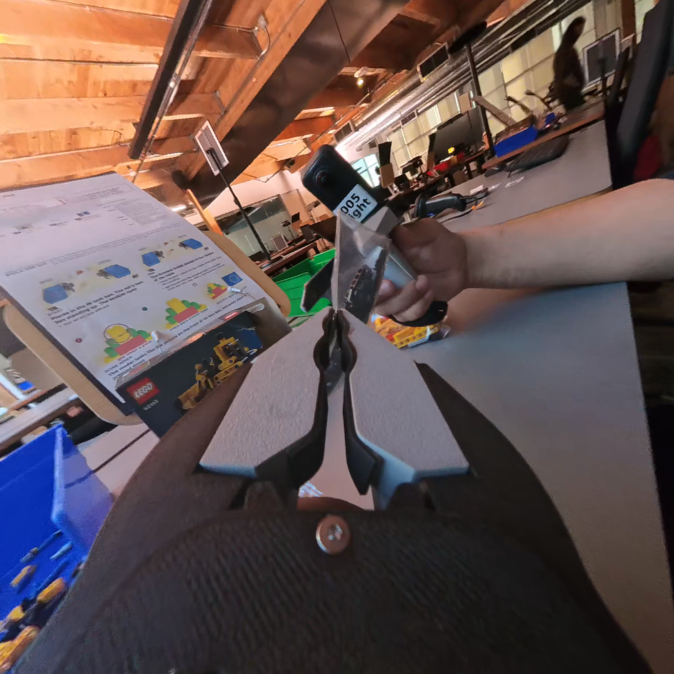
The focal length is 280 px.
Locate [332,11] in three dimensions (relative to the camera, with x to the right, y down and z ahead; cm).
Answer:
(-4.7, -377.3, 327.3)

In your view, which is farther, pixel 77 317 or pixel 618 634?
pixel 77 317

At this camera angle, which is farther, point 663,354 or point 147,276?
point 663,354

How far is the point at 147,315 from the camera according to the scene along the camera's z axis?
0.417 m

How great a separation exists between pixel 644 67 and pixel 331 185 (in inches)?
37.80

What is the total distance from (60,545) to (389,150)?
13.190 ft

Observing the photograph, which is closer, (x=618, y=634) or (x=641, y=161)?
(x=618, y=634)

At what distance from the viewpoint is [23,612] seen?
22.8 centimetres

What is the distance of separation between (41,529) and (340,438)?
0.358 m

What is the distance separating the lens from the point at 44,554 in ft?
0.967

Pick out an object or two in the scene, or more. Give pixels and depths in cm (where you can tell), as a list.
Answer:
- instruction board (109, 277): 41.9 cm
- grey table (529, 364): 22.7 cm
- green bin (304, 279)
- lego box (189, 372): 29.5 cm

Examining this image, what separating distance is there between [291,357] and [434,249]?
22.8 centimetres

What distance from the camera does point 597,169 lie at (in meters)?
0.561

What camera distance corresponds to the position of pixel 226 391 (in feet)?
0.276

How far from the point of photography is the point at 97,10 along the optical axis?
103.18 inches

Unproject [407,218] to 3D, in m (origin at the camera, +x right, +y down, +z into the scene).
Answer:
(0.236, -0.396, 0.942)

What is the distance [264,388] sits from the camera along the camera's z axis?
8.5 cm

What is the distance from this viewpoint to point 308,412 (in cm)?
7.8
